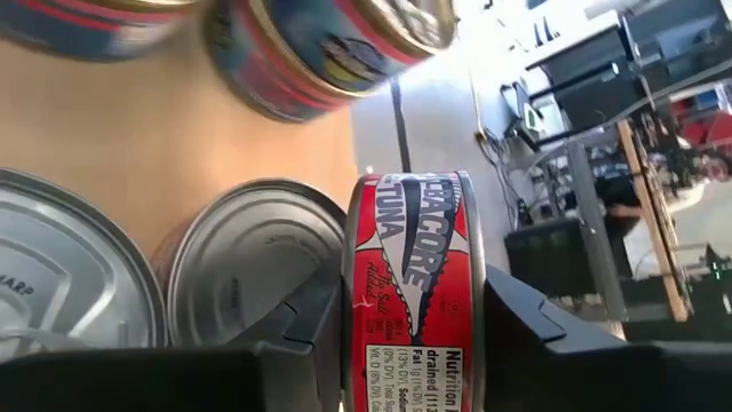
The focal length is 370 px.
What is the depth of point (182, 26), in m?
0.156
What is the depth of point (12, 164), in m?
0.106
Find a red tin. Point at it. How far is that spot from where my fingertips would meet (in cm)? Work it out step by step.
Where the fingertips would meet: pixel (408, 270), depth ≈ 10.9 cm
Red tin: pixel (411, 287), depth ≈ 8.2 cm
Forward = object depth - fingertip depth = 8.2 - 10.9 = -2.7 cm
Right of the fingertips ≈ -0.2 cm
Down from the fingertips ≈ -0.1 cm
Straight-line distance = √(forward² + right² + down²) = √((-2.7)² + (-0.2)² + (-0.1)²) = 2.7 cm
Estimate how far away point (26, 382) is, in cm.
3.5
